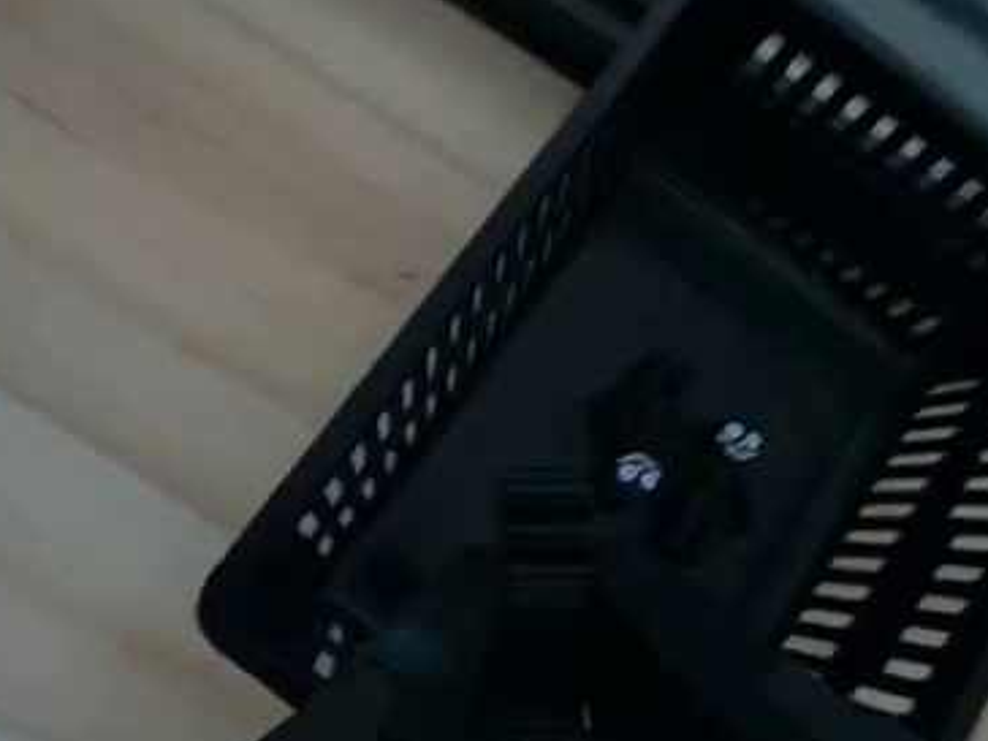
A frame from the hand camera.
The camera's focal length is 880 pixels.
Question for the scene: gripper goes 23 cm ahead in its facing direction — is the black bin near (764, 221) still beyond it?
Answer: No
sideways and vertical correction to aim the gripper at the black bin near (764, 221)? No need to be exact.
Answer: Right by 6 cm, then up by 3 cm
